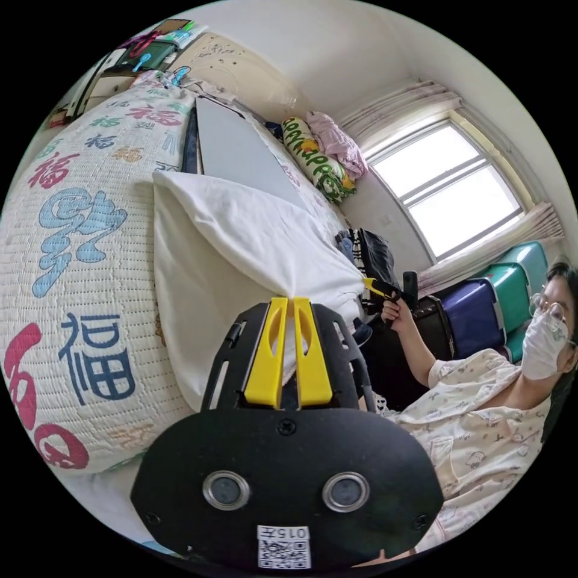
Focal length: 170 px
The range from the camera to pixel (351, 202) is 172.6cm.
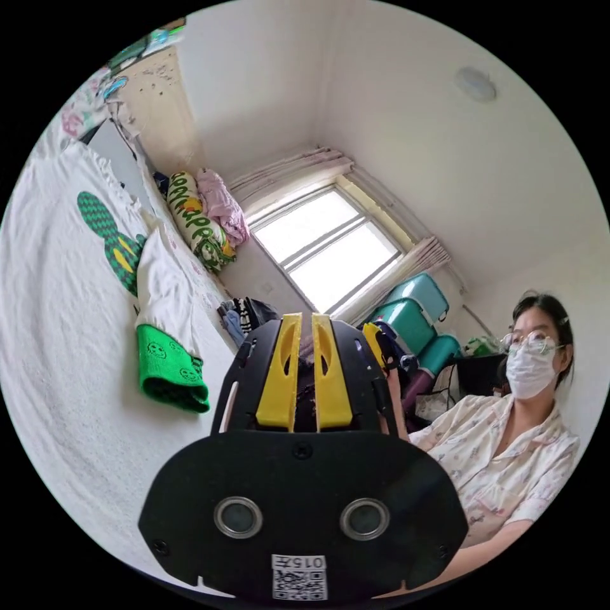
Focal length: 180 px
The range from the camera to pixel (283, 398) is 6.8cm.
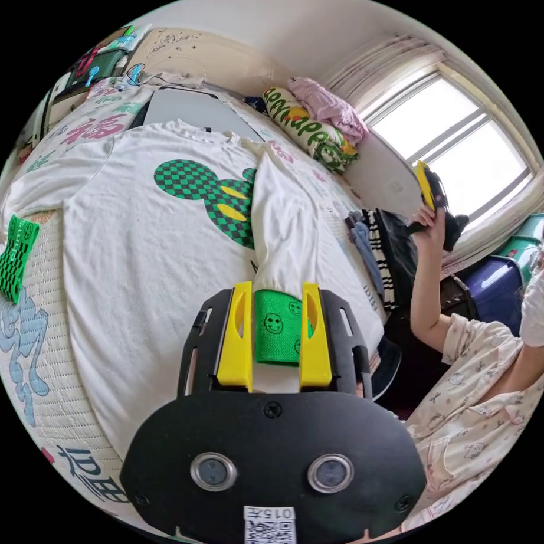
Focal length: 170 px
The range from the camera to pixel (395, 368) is 28.9cm.
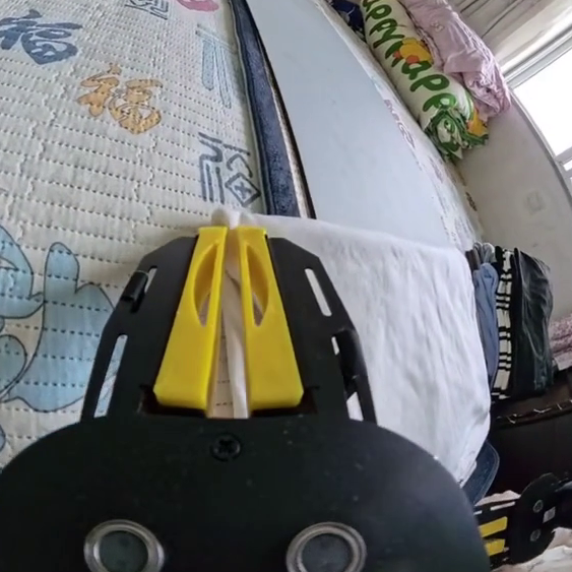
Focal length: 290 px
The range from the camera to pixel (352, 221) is 32.7cm.
